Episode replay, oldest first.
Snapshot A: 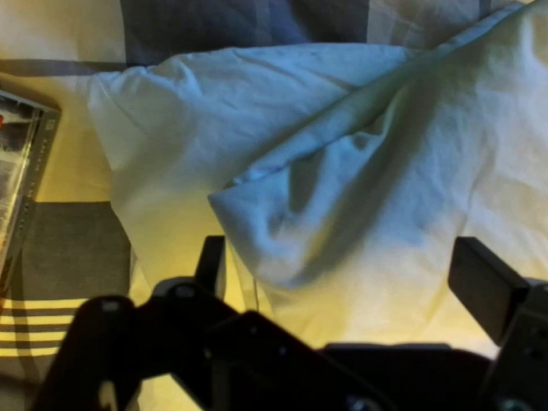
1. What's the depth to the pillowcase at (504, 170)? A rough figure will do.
19 cm
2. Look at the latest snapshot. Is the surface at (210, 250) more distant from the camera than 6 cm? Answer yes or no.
Yes
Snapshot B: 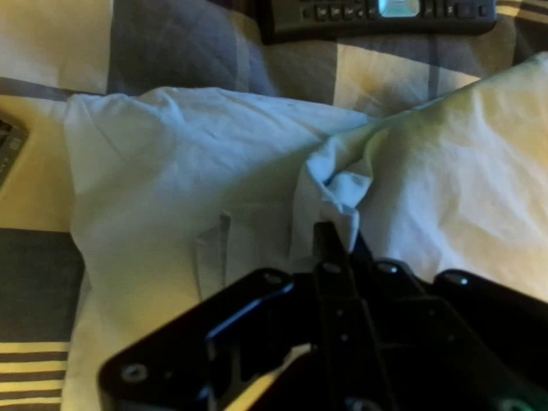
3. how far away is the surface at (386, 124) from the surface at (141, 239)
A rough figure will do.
14 cm
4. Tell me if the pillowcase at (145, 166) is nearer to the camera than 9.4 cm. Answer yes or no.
No
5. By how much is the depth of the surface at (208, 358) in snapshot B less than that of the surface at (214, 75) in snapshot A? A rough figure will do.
11 cm
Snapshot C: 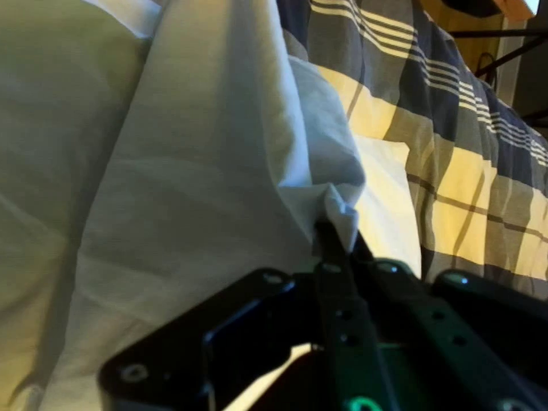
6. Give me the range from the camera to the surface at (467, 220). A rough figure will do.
64 cm
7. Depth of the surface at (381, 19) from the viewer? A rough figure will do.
50 cm
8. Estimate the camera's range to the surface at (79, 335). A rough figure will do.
22 cm
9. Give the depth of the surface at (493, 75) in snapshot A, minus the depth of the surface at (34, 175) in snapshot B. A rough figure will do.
-4 cm
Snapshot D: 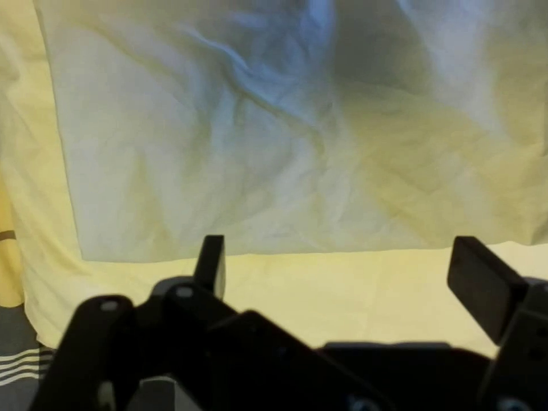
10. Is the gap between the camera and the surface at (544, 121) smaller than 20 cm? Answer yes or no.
No
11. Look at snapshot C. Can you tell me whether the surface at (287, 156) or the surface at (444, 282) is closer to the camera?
The surface at (444, 282)
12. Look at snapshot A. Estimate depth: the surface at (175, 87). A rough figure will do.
20 cm
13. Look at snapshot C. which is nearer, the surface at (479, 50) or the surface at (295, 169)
The surface at (295, 169)
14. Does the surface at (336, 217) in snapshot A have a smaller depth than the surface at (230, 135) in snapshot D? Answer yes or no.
Yes
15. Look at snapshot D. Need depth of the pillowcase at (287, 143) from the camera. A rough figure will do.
29 cm
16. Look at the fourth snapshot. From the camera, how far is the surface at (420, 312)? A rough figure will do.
37 cm
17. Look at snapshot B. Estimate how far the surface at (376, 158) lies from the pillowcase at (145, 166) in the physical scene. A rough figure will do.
11 cm
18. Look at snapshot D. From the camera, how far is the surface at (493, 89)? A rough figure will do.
29 cm
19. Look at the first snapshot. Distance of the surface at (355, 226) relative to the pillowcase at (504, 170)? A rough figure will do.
8 cm
